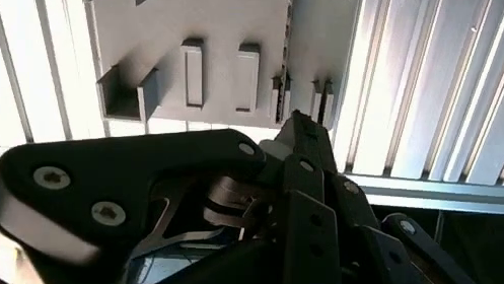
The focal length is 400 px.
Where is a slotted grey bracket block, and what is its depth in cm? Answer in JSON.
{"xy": [125, 102], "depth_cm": 35.0}
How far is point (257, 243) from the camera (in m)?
0.090
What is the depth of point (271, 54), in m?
0.338
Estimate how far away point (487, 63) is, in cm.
34.5
